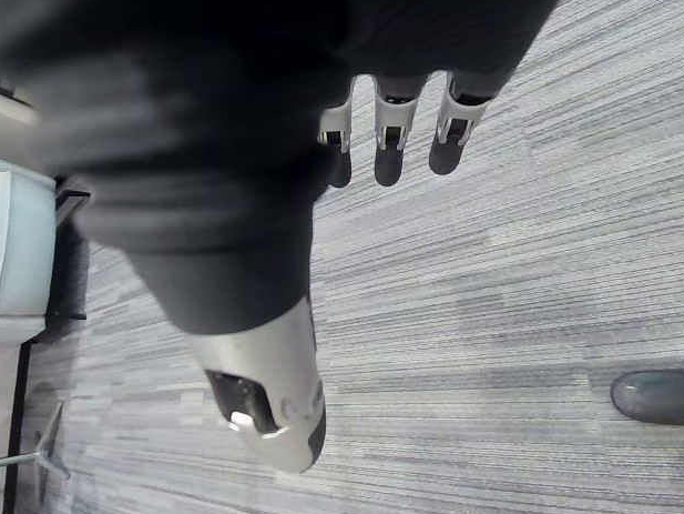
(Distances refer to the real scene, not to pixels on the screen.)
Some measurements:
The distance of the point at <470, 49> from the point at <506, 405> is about 57.5 cm.
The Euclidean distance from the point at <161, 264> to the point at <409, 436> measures 63.9 cm.
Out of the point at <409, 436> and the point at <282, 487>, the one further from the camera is the point at <282, 487>.
